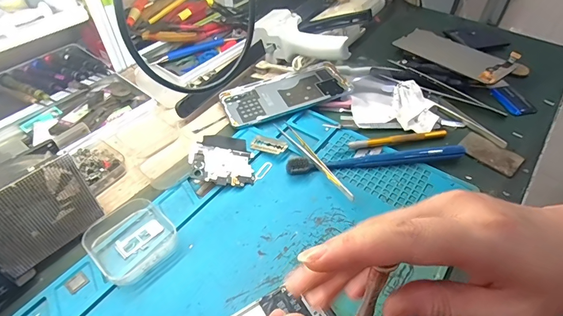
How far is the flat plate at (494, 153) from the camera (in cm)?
37.8
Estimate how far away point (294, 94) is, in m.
0.43
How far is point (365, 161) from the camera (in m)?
0.35
